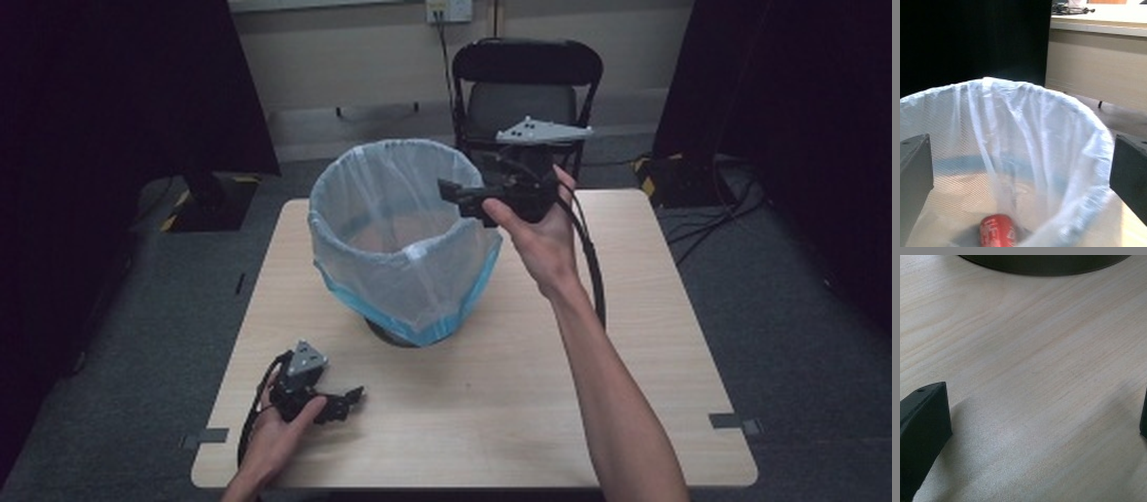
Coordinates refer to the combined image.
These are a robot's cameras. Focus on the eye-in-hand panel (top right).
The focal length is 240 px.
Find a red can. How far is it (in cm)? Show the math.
Pixel: (997, 235)
Edge pixels: (979, 237), (1017, 234)
Apparent size = √((1017 - 979)² + (237 - 234)²) = 38 px
Physical size ≈ 5.8 cm
Distance = focal length × physical size / apparent size = 240 × 5.8 / 38 = 36.6 cm
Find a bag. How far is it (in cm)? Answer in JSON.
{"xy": [1004, 143], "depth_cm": 31.1}
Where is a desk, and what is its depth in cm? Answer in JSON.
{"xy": [1140, 50], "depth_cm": 131.3}
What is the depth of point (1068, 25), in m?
1.524
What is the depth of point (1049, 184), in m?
0.286
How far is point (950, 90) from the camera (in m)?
0.287
